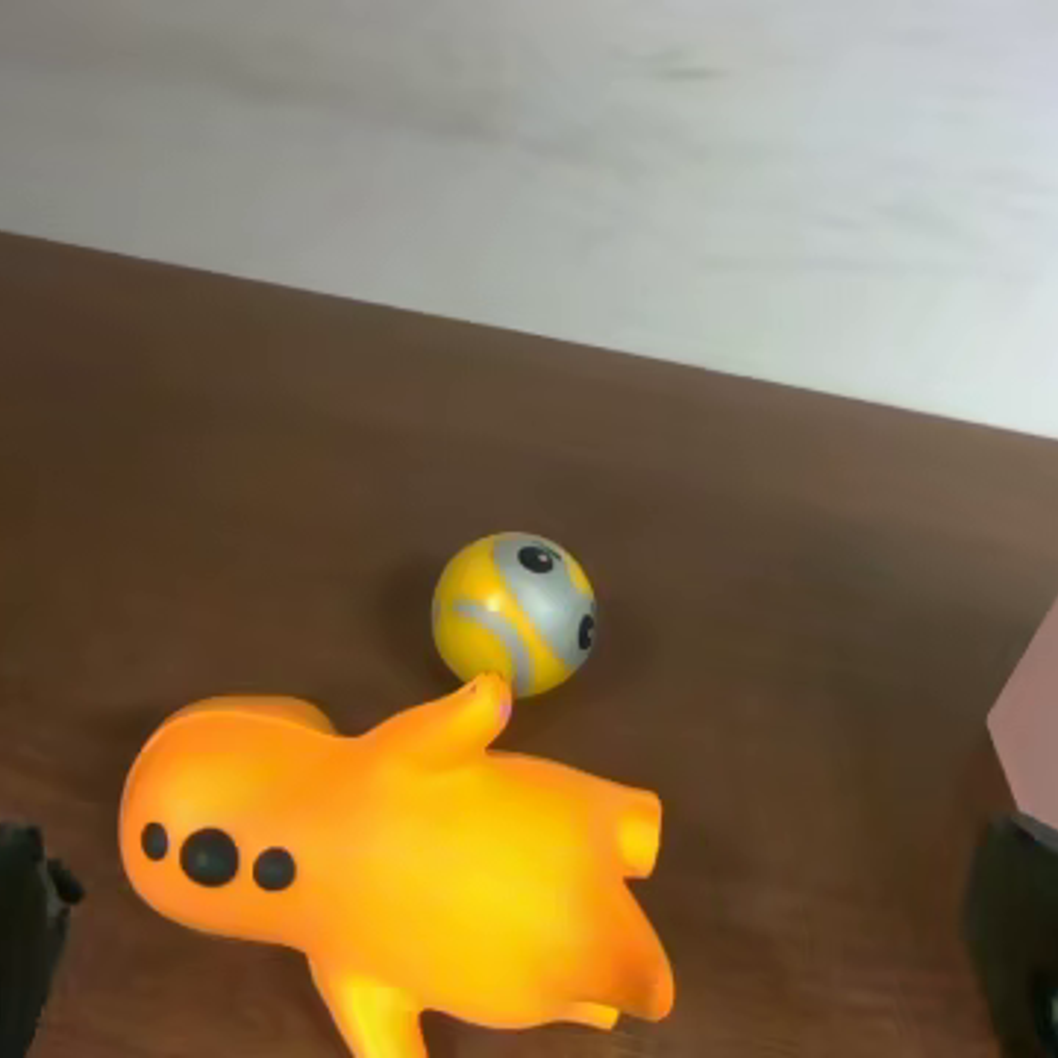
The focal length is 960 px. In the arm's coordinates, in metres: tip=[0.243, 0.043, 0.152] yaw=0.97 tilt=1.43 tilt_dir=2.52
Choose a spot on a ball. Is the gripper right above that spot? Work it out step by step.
Ball: pixel (512, 601)
Going straight down, the gripper lands: below the image
Gap right in the image ≈ 0.012 m
Gap up in the image ≈ 0.180 m
Image right, in the arm's axes = (cos(yaw), sin(yaw)) = (cos(0.97), sin(0.97)) = (0.565, 0.825)
Image up, in the arm's axes = (-sin(yaw), cos(yaw)) = (-0.825, 0.565)
Move = gap right * image right + gap up * image up = 0.012 * (0.565, 0.825) + 0.180 * (-0.825, 0.565) = (-0.142, 0.112) m
New position = tip + move = (0.243, 0.043) + (-0.142, 0.112) = (0.101, 0.155) m
Distance to move = sqrt((-0.142)^2 + 0.112^2) = 0.181 m
Lined up (within 0.02 m)? 0.181 >= 0.02, so no
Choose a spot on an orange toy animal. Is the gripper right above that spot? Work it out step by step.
Orange toy animal: pixel (409, 853)
Going straight down, the gripper lands: below the image
Gap right in the image ≈ -0.011 m
Gap up in the image ≈ 0.076 m
Image right, in the arm's axes = (cos(yaw), sin(yaw)) = (cos(0.97), sin(0.97)) = (0.565, 0.825)
Image up, in the arm's axes = (-sin(yaw), cos(yaw)) = (-0.825, 0.565)
Move = gap right * image right + gap up * image up = -0.011 * (0.565, 0.825) + 0.076 * (-0.825, 0.565) = (-0.069, 0.034) m
New position = tip + move = (0.243, 0.043) + (-0.069, 0.034) = (0.174, 0.077) m
Distance to move = sqrt((-0.069)^2 + 0.034^2) = 0.077 m
Lined up (within 0.02 m)? 0.077 >= 0.02, so no
